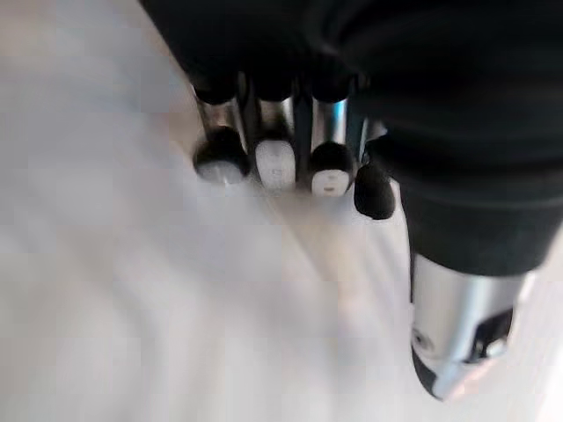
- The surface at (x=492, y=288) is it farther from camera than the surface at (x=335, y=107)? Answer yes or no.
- No.
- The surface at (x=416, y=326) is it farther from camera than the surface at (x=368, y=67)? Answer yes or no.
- Yes.
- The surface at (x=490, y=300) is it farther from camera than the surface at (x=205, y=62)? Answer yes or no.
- No.
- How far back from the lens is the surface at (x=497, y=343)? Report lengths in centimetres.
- About 7.7 cm.
